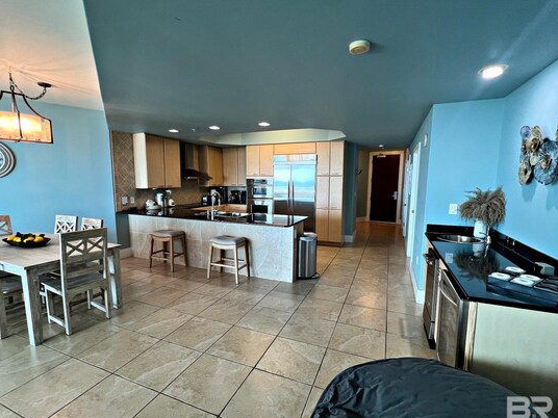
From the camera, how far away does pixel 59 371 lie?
200cm

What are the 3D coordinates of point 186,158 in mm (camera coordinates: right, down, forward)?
(-2126, -1153, 6211)

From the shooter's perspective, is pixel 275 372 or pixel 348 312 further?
pixel 348 312

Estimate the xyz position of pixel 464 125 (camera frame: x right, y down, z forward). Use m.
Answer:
(1.95, -0.88, 2.84)

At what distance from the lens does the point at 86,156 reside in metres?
4.50

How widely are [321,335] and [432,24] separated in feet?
8.11

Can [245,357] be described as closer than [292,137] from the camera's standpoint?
Yes

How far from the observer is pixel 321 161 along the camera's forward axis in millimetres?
5864

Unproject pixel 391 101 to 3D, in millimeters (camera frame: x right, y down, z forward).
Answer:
(1194, -1134, 2868)

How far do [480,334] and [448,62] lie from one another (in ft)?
5.84

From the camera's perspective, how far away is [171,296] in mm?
3336

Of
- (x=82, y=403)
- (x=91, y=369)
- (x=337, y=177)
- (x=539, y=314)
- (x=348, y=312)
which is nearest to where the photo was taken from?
(x=539, y=314)

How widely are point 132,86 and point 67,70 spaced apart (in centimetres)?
86

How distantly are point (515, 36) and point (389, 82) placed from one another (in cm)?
86

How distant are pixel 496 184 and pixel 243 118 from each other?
3098 mm

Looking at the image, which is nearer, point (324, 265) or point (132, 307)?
point (132, 307)

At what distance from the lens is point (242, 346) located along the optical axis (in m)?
2.33

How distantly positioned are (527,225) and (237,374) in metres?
2.57

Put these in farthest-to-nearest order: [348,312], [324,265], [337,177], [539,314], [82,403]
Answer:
[337,177], [324,265], [348,312], [82,403], [539,314]

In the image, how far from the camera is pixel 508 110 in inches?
103

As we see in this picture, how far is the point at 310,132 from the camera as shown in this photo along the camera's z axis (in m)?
5.91

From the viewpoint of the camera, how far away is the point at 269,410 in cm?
168

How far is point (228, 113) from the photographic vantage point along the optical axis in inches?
139
